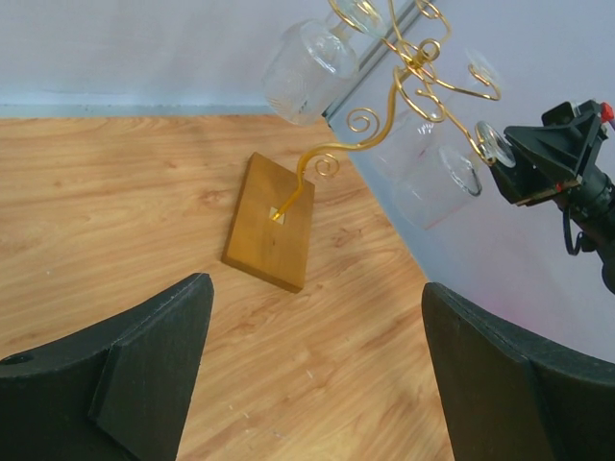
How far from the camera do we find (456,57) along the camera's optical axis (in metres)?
0.742

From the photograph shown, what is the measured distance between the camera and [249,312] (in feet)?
1.755

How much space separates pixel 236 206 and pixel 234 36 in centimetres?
25.1

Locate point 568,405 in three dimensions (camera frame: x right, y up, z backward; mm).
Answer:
(39, -26, -61)

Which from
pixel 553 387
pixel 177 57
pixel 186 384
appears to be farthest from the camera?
pixel 177 57

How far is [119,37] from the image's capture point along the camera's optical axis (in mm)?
514

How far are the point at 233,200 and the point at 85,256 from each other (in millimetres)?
226

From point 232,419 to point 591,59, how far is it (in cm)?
71.0

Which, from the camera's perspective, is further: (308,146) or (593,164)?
(308,146)

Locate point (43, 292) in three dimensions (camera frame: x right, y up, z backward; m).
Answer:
(-0.262, -0.062, -0.414)

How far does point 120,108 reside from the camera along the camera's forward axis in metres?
0.593

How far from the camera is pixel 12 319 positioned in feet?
1.268

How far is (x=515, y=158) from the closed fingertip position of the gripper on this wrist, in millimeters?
376

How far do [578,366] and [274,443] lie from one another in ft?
1.493

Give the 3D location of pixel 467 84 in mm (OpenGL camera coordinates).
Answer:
(288, 264, -740)

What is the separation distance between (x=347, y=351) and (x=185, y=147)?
0.382 meters

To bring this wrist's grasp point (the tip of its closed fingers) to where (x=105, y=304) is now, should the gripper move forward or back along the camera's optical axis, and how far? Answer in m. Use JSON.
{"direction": "forward", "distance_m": 0.291}

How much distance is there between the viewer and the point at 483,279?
796 millimetres

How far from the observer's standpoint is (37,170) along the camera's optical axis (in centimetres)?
47.5

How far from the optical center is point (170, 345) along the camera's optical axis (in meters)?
0.109

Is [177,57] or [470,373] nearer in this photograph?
[470,373]

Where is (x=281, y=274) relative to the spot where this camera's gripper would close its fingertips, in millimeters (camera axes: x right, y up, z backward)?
(-39, -40, -424)

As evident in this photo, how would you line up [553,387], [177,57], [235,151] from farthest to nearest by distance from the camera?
1. [235,151]
2. [177,57]
3. [553,387]

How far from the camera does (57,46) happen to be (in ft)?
1.573

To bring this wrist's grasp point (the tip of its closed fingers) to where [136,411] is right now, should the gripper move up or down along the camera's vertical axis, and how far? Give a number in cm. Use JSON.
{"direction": "down", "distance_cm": 1.9}

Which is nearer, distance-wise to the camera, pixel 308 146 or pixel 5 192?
pixel 5 192

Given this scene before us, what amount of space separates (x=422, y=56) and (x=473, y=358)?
1.270 feet
